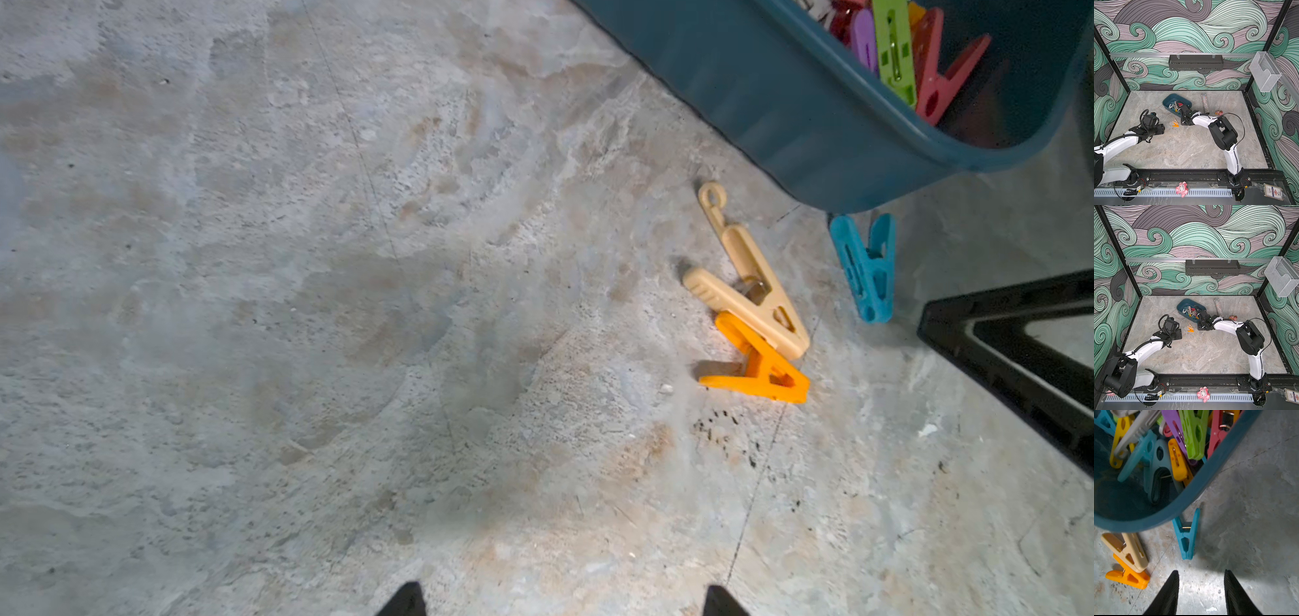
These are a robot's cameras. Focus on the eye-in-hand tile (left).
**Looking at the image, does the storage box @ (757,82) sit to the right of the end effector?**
yes

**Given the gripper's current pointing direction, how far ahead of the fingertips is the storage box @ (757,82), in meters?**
0.127

